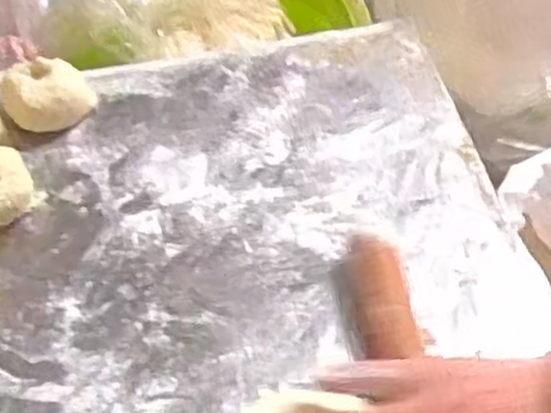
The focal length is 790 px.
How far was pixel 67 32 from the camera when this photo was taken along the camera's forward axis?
32.36 inches

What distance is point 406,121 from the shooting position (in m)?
0.50

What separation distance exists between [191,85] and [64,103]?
86 mm

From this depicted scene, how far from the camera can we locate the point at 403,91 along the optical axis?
20.53 inches

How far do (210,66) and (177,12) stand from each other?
0.36m

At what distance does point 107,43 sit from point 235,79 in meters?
0.36

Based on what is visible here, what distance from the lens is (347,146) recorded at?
49.1 cm

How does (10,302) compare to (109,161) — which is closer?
(10,302)

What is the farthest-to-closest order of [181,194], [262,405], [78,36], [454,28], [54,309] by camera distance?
[454,28] > [78,36] > [181,194] > [54,309] > [262,405]

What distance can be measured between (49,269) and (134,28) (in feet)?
1.54

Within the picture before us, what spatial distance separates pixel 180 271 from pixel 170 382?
68mm

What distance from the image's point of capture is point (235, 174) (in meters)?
0.48

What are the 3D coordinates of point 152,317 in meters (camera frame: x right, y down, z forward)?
(-0.066, 0.060, 0.425)

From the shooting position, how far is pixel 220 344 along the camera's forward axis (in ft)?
1.35

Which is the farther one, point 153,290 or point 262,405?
point 153,290

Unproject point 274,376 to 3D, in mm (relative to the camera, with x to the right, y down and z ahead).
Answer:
(0, 86, 399)

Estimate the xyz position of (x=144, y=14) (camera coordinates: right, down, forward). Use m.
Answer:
(-0.144, -0.211, 0.862)

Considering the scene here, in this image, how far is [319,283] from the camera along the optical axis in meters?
0.44

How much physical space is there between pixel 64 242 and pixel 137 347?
8.8 cm

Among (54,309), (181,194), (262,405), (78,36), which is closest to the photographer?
(262,405)

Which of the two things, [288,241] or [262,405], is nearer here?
[262,405]

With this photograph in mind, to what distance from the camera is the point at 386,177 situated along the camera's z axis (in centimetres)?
47.7

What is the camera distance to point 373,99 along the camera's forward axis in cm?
51.6
